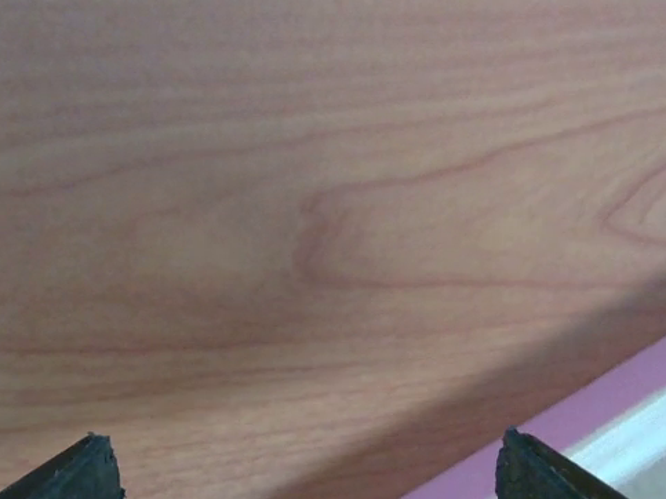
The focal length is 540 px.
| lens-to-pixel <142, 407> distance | 114 mm |
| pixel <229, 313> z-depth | 122 mm |
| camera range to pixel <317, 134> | 133 mm |
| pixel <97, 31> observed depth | 119 mm |
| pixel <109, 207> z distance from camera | 116 mm |
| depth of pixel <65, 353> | 110 mm |
